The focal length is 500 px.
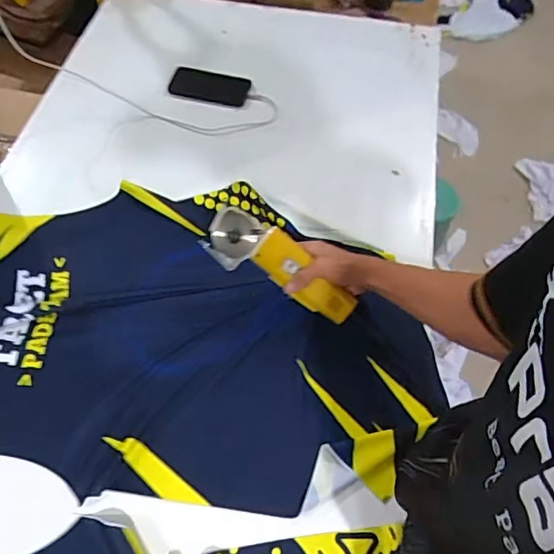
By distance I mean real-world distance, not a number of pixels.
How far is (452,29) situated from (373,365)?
82.57 inches

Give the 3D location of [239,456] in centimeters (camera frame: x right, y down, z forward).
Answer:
(-5.0, 24.0, 65.1)

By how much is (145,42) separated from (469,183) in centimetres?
130.4

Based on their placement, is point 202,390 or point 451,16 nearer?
point 202,390

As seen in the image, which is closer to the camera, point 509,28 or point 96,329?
point 96,329

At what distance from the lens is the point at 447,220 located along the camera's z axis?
70.19 inches

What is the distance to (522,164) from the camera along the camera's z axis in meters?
2.000

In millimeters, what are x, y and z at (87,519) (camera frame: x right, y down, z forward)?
(-233, 299, 587)

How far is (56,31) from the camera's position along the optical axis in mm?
1349

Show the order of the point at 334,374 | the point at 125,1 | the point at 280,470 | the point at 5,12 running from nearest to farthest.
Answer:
1. the point at 280,470
2. the point at 334,374
3. the point at 125,1
4. the point at 5,12

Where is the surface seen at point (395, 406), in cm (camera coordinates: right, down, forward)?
(16.4, 18.1, 69.4)

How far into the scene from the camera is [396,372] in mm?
717

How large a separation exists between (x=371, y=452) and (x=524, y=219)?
4.978 ft

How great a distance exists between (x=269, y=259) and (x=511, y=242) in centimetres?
136.7

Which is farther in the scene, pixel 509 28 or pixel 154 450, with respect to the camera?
pixel 509 28

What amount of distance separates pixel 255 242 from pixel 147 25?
2.413 feet

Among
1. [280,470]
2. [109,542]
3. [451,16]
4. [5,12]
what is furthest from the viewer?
[451,16]

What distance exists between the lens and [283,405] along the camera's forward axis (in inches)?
27.18

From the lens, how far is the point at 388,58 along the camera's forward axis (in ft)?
3.693

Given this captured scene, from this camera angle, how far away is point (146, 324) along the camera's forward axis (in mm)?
751

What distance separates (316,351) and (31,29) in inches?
47.08

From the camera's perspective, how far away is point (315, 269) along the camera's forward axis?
0.704 metres

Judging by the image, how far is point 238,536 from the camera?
1.953ft
